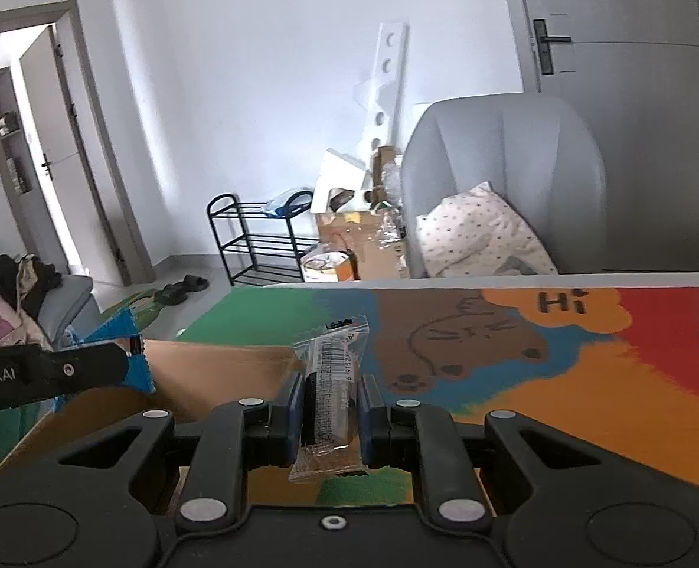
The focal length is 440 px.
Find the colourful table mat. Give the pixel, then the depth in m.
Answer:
[617,396], 0.287 m

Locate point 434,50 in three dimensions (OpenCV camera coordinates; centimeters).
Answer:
(36.1, -96.8, 162.9)

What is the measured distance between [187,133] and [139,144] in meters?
0.430

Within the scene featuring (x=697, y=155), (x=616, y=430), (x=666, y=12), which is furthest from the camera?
(x=697, y=155)

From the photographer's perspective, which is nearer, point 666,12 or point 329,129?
point 666,12

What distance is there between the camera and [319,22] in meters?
1.743

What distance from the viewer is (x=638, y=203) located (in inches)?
62.04

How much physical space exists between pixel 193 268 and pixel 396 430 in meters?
2.836

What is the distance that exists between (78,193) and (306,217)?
181.7cm

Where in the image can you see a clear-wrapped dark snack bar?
[330, 402]

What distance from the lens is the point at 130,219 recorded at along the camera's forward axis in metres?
2.611

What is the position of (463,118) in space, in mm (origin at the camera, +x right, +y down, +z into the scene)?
(268, -386, 960)

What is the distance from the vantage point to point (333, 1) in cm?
167.0

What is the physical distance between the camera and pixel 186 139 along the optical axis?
2355 mm

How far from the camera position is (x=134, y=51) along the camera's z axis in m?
2.192

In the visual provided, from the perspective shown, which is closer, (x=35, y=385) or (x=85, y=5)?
(x=35, y=385)

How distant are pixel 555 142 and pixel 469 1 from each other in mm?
1033

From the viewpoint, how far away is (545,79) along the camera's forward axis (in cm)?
151.1

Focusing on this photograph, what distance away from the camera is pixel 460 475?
2.65 inches
